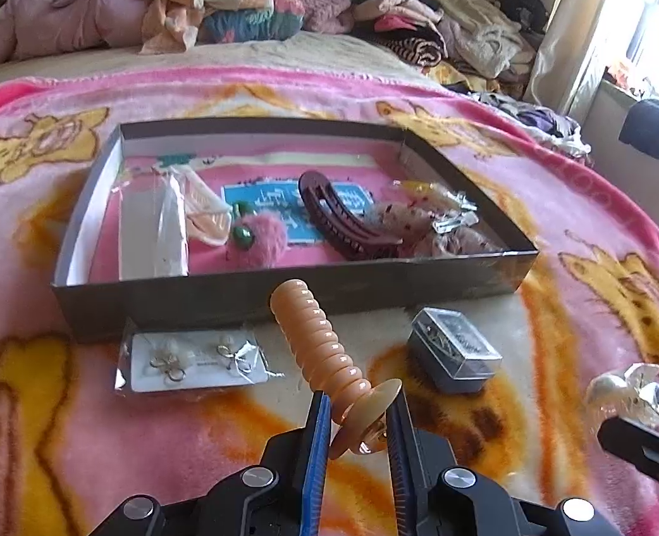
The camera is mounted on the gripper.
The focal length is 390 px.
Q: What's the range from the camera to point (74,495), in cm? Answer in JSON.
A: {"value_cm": 11.2}
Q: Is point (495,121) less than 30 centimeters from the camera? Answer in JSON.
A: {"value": false}
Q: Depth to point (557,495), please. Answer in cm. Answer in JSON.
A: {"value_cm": 15.4}
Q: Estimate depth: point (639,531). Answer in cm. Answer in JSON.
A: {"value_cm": 13.2}
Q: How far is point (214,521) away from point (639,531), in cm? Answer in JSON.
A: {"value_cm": 23.7}
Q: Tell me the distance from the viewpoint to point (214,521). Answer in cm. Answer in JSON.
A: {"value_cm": 6.0}
